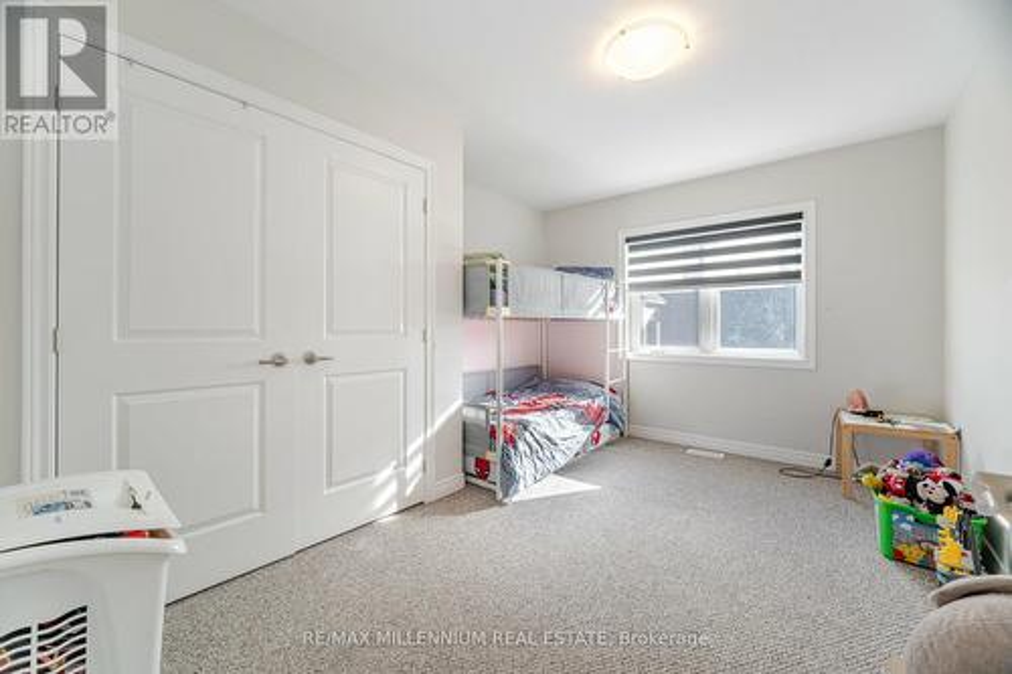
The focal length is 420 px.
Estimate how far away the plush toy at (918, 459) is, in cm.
225.6
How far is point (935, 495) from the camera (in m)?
1.839
